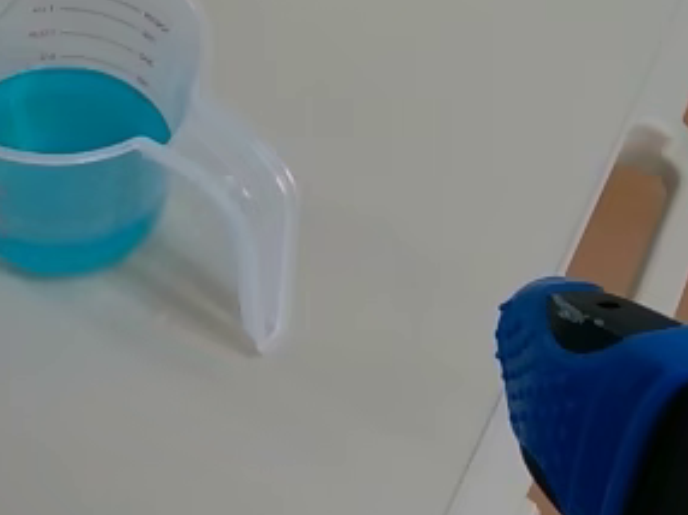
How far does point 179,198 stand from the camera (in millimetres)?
346

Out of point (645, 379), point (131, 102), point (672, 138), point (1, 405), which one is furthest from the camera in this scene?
point (672, 138)

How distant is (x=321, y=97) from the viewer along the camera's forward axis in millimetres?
387

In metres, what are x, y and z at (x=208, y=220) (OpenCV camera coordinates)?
(-0.050, -0.014, 0.343)

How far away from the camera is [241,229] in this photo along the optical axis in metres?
0.270

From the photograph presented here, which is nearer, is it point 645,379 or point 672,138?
point 645,379

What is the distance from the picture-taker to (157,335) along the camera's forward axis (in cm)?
31.8

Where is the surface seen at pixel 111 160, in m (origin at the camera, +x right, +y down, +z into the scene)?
(-0.067, -0.028, 0.267)

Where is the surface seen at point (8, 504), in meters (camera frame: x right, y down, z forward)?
(-0.103, 0.076, 0.278)

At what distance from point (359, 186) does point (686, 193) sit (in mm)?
143

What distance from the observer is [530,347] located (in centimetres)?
11.3

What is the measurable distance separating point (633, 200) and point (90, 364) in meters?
0.228

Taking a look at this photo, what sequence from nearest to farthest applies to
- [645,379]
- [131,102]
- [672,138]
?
1. [645,379]
2. [131,102]
3. [672,138]

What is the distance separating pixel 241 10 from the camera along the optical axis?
406mm

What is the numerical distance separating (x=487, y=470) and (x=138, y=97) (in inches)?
6.99

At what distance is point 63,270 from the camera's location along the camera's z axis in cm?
31.6

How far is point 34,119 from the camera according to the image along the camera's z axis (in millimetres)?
331

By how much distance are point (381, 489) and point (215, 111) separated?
130mm

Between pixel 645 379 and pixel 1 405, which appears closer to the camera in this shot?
pixel 645 379

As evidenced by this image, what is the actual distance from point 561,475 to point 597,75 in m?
0.340

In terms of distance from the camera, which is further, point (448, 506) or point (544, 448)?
point (448, 506)

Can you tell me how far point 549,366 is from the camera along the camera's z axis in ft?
0.354

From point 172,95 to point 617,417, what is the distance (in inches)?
9.87
